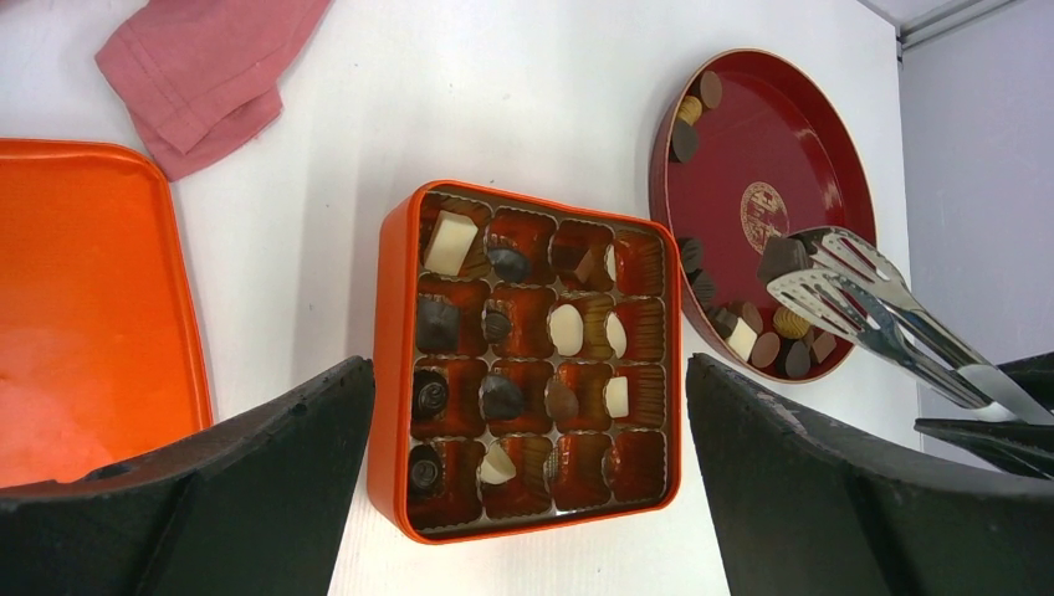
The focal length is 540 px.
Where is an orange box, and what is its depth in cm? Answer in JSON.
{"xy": [594, 460], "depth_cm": 33.2}
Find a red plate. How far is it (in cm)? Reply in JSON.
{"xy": [769, 180], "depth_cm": 50.6}
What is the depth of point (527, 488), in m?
0.31
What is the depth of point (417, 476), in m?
0.29
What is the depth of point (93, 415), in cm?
23.6
